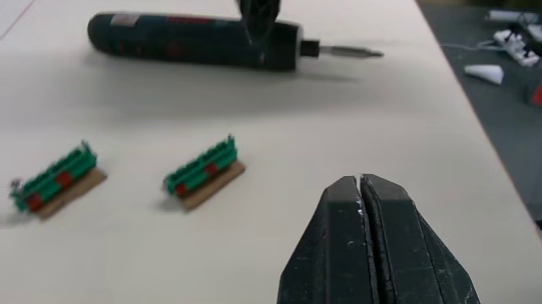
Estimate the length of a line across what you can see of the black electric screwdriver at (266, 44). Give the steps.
Actual size ~ 22.8 cm
Edge pixels: (89, 32), (381, 53)
Size in pixels = sqrt((381 - 89)**2 + (53 - 32)**2) = 293 px
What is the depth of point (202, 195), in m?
0.216
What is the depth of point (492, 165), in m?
0.242
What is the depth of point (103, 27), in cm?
29.3
